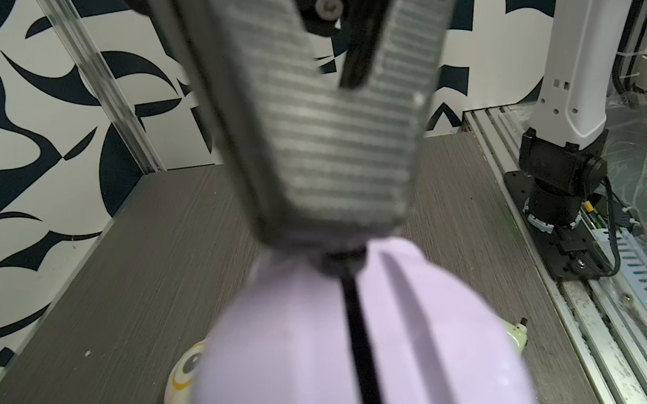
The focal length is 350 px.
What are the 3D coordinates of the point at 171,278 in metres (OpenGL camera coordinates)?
(-0.234, -0.111, -0.560)

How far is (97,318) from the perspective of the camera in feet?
1.751

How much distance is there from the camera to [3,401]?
46.9 cm

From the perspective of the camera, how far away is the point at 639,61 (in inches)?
24.57

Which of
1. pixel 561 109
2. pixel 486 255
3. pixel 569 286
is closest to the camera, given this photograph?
pixel 561 109

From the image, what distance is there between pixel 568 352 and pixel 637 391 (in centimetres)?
6.1

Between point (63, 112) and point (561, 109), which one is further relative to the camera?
point (63, 112)

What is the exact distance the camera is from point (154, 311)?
0.519 m

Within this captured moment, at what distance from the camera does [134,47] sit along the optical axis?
704mm

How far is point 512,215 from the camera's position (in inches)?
20.11

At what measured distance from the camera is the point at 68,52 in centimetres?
68.0

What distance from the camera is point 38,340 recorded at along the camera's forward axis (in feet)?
1.729

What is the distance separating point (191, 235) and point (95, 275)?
0.519 feet

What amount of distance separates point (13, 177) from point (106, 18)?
31.7 centimetres

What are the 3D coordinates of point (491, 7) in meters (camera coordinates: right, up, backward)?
(0.310, 0.337, -0.614)

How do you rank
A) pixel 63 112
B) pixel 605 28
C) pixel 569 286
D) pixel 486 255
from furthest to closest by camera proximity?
pixel 63 112, pixel 486 255, pixel 569 286, pixel 605 28

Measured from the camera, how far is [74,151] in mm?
671

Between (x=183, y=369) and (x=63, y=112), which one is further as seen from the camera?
(x=63, y=112)

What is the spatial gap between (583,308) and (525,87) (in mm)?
476

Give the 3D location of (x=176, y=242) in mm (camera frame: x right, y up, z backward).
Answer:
(-251, -63, -621)

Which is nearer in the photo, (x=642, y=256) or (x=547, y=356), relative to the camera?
(x=547, y=356)

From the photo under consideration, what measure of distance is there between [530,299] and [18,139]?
0.778 m

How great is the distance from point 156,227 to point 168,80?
0.295 m
